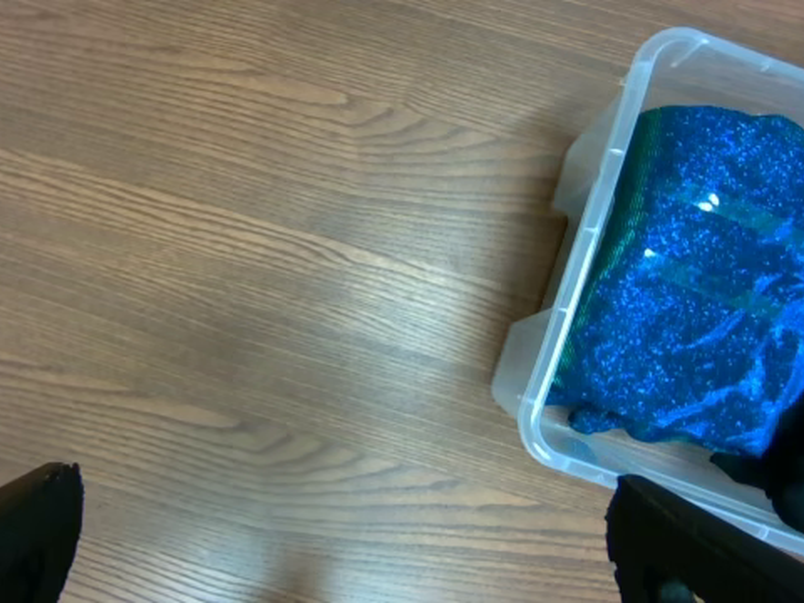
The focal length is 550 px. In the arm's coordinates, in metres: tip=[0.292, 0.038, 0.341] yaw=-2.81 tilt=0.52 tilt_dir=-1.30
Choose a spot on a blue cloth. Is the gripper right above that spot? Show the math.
Blue cloth: pixel (739, 228)
Where the gripper would land: (325, 372)
Gap right in the picture ≈ 0.247 m
Gap up in the picture ≈ 0.098 m
Picture right, in the arm's axes = (cos(yaw), sin(yaw)) = (cos(-2.81), sin(-2.81)) = (-0.946, -0.326)
Picture up, in the arm's axes = (-sin(yaw), cos(yaw)) = (0.326, -0.946)
Move = gap right × picture right + gap up × picture up = 0.247 × (-0.946, -0.326) + 0.098 × (0.326, -0.946) = (-0.202, -0.173) m
New position = tip + move = (0.292, 0.038) + (-0.202, -0.173) = (0.090, -0.135) m
Length of the move = √((-0.202)² + (-0.173)²) = 0.266 m
Lined up (within 0.02 m)? 0.266 ≥ 0.02, so no
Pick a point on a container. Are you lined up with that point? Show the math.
Container: pixel (692, 69)
Where the gripper would land: (325, 372)
Gap right in the picture ≈ 0.225 m
Gap up in the picture ≈ 0.200 m
Picture right, in the arm's axes = (cos(yaw), sin(yaw)) = (cos(-2.81), sin(-2.81)) = (-0.946, -0.326)
Picture up, in the arm's axes = (-sin(yaw), cos(yaw)) = (0.326, -0.946)
Move = gap right × picture right + gap up × picture up = 0.225 × (-0.946, -0.326) + 0.200 × (0.326, -0.946) = (-0.148, -0.263) m
New position = tip + move = (0.292, 0.038) + (-0.148, -0.263) = (0.144, -0.225) m
Length of the move = √((-0.148)² + (-0.263)²) = 0.302 m
Lined up (within 0.02 m)? 0.302 ≥ 0.02, so no
